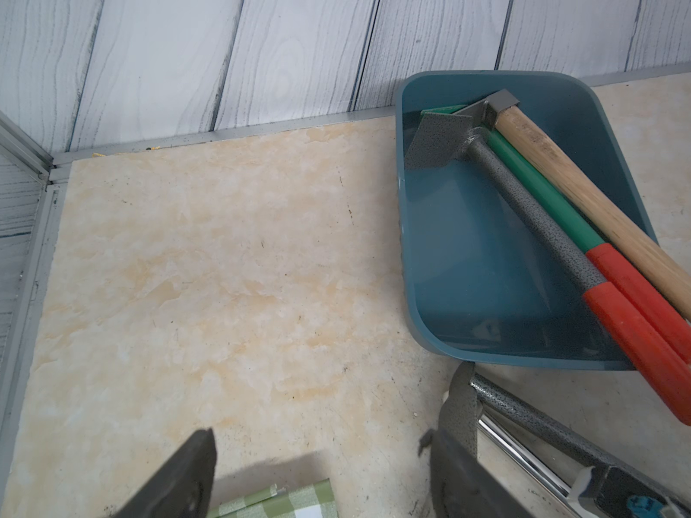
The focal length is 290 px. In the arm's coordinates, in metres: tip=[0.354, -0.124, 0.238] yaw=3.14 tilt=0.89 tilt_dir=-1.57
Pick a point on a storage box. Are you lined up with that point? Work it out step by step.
Storage box: at (470, 251)
Going straight down, the gripper lands at: (314, 422)
Gap right in the image: about 0.194 m
Gap up in the image: about 0.177 m
Image right, in the arm's axes = (cos(yaw), sin(yaw)) = (cos(3.14), sin(3.14)) = (-1.000, 0.002)
Image up, in the arm's axes = (-sin(yaw), cos(yaw)) = (-0.002, -1.000)
Move = gap right * image right + gap up * image up = 0.194 * (-1.000, 0.002) + 0.177 * (-0.002, -1.000) = (-0.194, -0.177) m
Target = tip + move = (0.354, -0.124) + (-0.194, -0.177) = (0.160, -0.301) m
Length of the move = sqrt((-0.194)^2 + (-0.177)^2) = 0.263 m
Lined up (within 0.02 m)? 0.263 >= 0.02, so no
